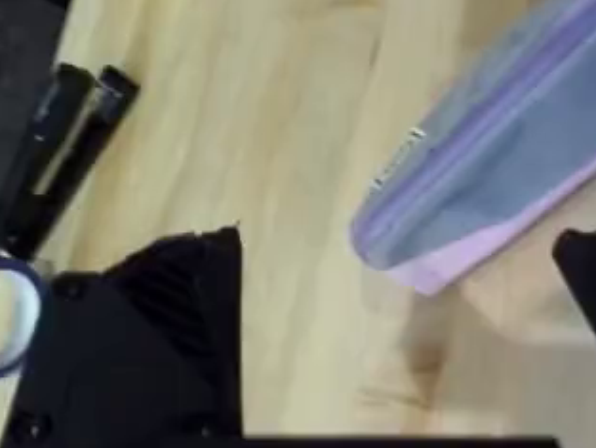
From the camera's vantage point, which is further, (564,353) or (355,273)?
(355,273)

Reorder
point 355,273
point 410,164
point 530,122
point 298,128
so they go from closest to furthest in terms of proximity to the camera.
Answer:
point 530,122 < point 410,164 < point 355,273 < point 298,128

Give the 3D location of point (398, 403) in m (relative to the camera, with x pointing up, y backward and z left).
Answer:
(-0.106, -0.424, -0.059)

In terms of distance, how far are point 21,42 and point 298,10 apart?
1.737 metres

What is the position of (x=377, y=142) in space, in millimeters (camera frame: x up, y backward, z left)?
(54, -458, -52)

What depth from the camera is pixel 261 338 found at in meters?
0.474

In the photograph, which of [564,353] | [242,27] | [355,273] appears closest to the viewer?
[564,353]

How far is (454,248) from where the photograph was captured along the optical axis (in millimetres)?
395

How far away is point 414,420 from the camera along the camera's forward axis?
0.418 meters

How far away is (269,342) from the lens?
470mm

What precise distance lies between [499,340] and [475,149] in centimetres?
12.5

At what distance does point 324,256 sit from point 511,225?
12.5 cm

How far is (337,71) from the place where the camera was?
18.90 inches

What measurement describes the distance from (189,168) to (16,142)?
1583 mm

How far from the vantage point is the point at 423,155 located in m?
0.349

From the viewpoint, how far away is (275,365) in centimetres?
46.5

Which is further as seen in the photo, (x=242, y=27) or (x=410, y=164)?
(x=242, y=27)

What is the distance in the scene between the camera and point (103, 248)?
21.79 inches

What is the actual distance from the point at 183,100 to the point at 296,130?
0.108 m

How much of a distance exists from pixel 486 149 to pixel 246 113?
223mm

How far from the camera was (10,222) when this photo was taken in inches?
22.10

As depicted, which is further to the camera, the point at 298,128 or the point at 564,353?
the point at 298,128

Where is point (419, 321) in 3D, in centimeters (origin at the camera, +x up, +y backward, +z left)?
(-5.8, -42.6, -7.2)
